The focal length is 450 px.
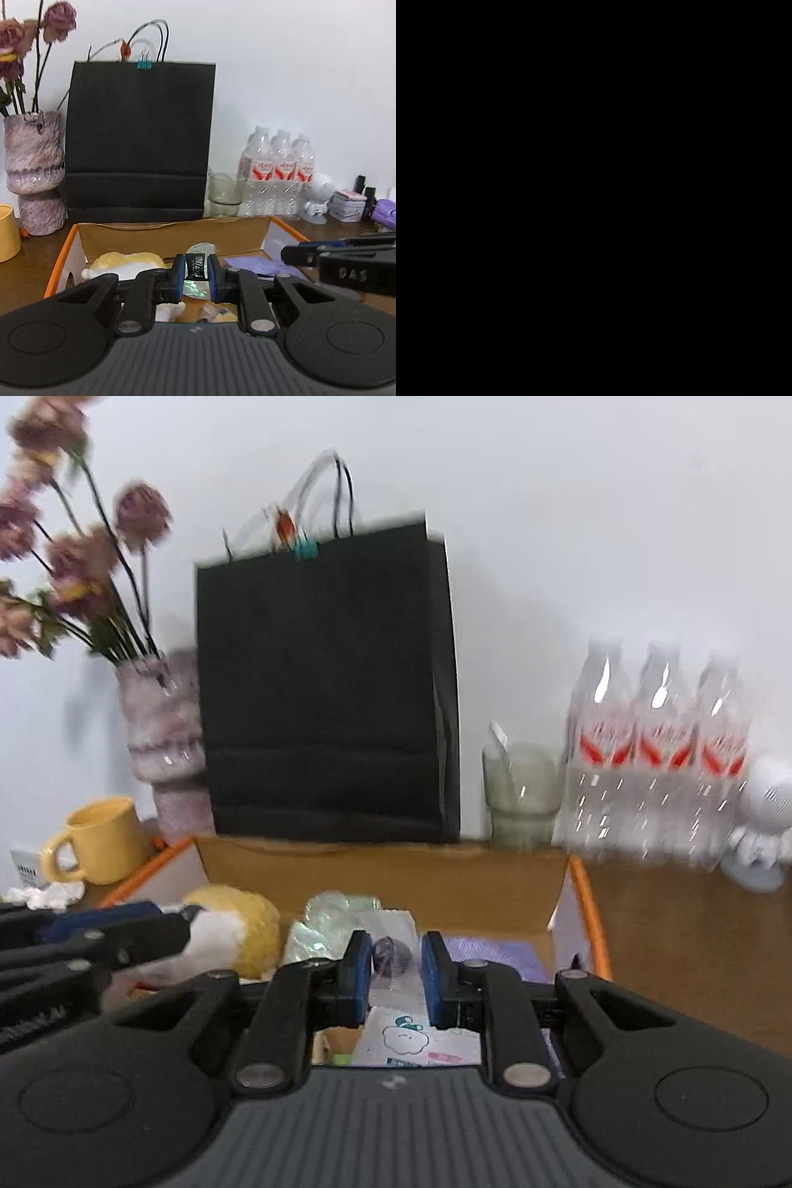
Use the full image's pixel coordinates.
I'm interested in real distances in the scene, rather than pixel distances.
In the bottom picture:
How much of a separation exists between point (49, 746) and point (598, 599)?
969 millimetres

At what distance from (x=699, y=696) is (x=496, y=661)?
0.21 meters

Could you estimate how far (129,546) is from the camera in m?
0.34

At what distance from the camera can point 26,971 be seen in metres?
0.08

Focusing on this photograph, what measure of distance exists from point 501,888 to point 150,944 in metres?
0.26

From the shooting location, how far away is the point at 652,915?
0.34 m

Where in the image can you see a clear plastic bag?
(391, 959)

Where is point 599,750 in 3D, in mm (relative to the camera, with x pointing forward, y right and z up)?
(392, 189, 41)

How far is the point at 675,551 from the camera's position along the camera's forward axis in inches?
13.63

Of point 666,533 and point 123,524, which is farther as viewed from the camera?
point 666,533

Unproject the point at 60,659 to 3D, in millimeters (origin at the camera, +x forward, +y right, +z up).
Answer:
(640, -611, 261)

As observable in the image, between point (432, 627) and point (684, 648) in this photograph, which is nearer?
point (432, 627)

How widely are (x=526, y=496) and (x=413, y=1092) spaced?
490mm

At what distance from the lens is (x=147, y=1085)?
0.04 meters

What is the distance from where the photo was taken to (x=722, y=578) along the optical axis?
0.34 m

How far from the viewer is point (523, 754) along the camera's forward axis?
465 millimetres

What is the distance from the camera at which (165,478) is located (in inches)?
18.30

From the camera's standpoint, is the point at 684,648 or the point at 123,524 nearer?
the point at 123,524
